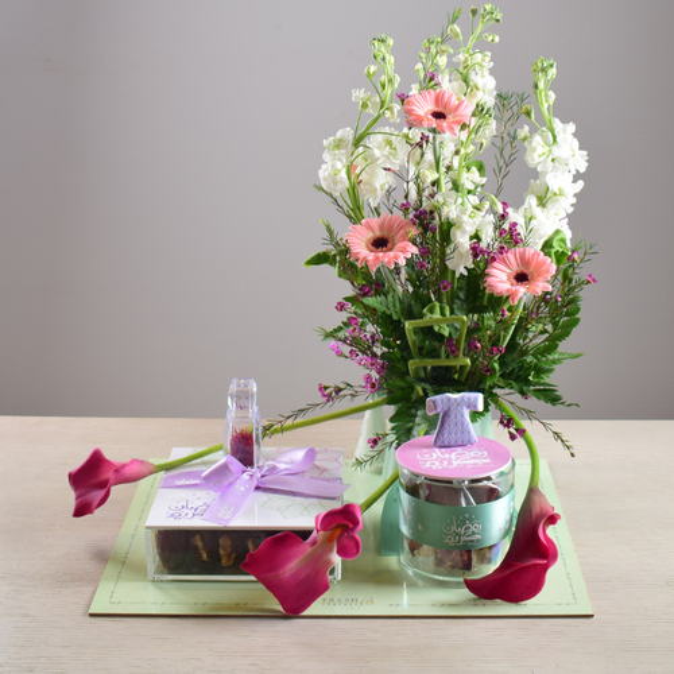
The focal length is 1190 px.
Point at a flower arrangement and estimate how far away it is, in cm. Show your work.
Position in the image: (436, 290)
Endpoints: (306, 608), (500, 15)
Size in pixels = √((500 - 306)² + (608 - 15)²) = 624 px
True size ≈ 55.3 cm
Depth = focal length · true size / size in pixels = 1190 · 55.3 / 624 = 105.5 cm
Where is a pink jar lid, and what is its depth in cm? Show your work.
Position in the image: (453, 458)
Endpoints: (395, 457), (511, 460)
Size in pixels = √((511 - 395)² + (460 - 457)²) = 116 px
True size ≈ 9.9 cm
Depth = focal length · true size / size in pixels = 1190 · 9.9 / 116 = 101.6 cm
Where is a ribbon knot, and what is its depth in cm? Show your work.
Position in the image: (254, 479)
Endpoints: (162, 485), (347, 484)
Size in pixels = √((347 - 162)² + (485 - 484)²) = 185 px
True size ≈ 16.9 cm
Depth = focal length · true size / size in pixels = 1190 · 16.9 / 185 = 108.7 cm
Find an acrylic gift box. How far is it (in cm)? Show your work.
Position in the image: (236, 537)
Endpoints: (147, 546), (340, 483)
Size in pixels = √((340 - 147)² + (546 - 483)²) = 203 px
True size ≈ 17.7 cm
Depth = focal length · true size / size in pixels = 1190 · 17.7 / 203 = 103.8 cm
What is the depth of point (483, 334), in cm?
105.8
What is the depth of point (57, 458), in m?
1.32
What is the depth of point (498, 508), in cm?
101.1
